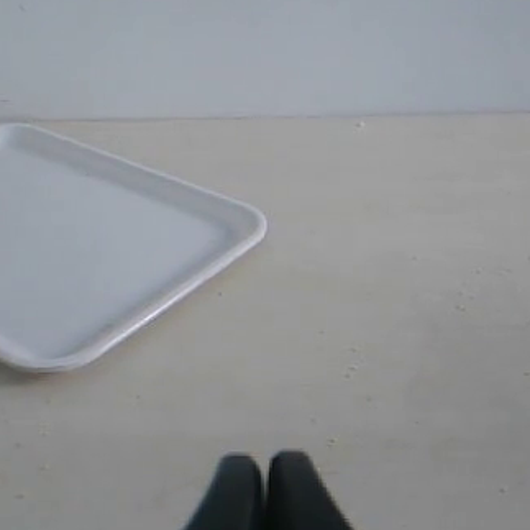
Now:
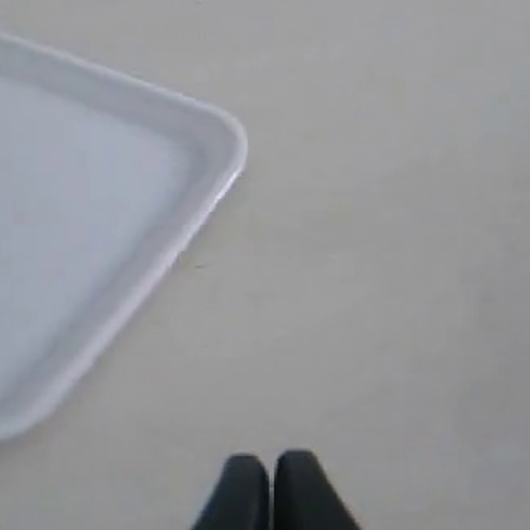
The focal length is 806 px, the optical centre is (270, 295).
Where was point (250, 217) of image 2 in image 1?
[261, 268]
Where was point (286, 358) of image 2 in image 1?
[273, 350]
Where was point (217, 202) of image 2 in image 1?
[238, 255]
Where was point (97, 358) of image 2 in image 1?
[131, 333]
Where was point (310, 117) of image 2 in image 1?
[318, 218]
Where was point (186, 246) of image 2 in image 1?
[210, 279]
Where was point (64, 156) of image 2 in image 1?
[131, 221]
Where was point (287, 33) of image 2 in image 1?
[310, 172]
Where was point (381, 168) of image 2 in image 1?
[367, 251]
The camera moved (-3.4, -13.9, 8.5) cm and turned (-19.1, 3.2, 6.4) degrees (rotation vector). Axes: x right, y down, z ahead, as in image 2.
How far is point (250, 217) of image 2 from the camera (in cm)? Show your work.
Same point in image 1: (261, 268)
Lens distortion: small
Without the rotation = (261, 268) rotated by (19.1, -3.2, -6.4) degrees = (194, -11)
Parallax in y = -11 - 217 = -228 px
Pixels from centre = -11 - 295 = -306 px
Depth = (focal length · move down - pixels from centre · move ahead) / parallax = (806 · (-13.9) - (-306) · 8.5) / (-228) = (-11203.4 - (-2601)) / (-228) = -8602.4 / (-228) = 37.7 cm
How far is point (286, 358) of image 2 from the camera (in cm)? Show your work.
Same point in image 1: (273, 350)
Lens distortion: small
Without the rotation = (273, 350) rotated by (19.1, -3.2, -6.4) degrees = (218, 78)
Parallax in y = 78 - 358 = -280 px
Pixels from centre = 78 - 295 = -217 px
Depth = (focal length · move down - pixels from centre · move ahead) / parallax = (806 · (-13.9) - (-217) · 8.5) / (-280) = (-11203.4 - (-1844.5)) / (-280) = -9358.9 / (-280) = 33.4 cm
